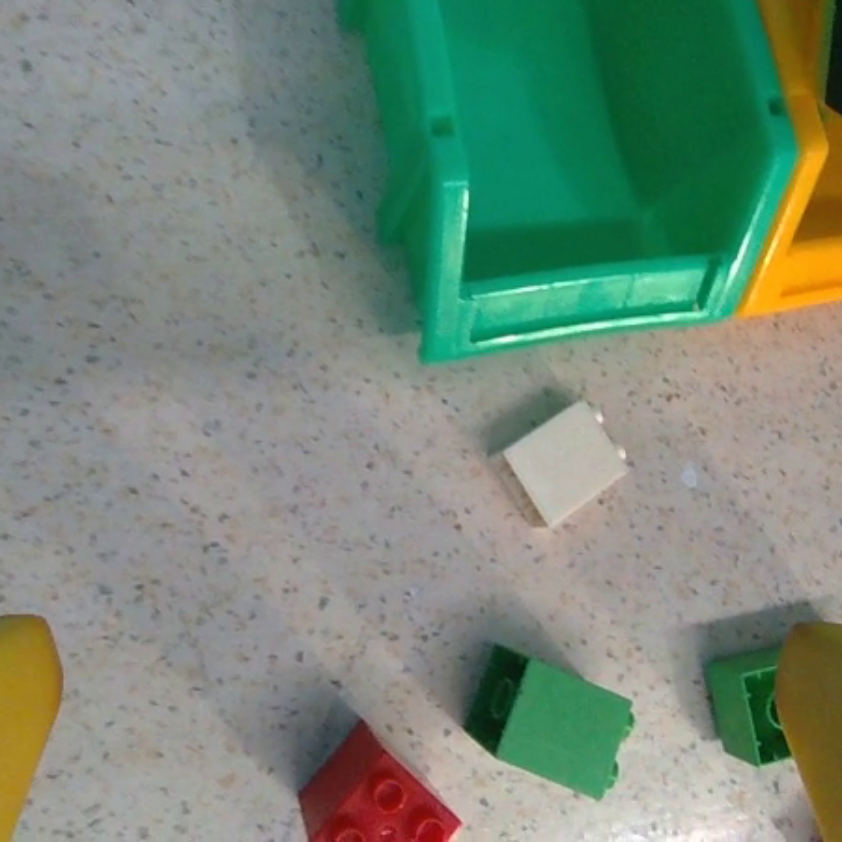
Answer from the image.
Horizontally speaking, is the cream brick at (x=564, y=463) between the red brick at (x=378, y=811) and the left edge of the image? no
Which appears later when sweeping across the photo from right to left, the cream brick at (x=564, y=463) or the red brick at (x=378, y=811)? the red brick
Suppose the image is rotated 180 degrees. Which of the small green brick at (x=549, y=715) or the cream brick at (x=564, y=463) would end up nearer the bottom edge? the cream brick
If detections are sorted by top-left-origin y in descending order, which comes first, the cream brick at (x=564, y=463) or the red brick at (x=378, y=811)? the red brick
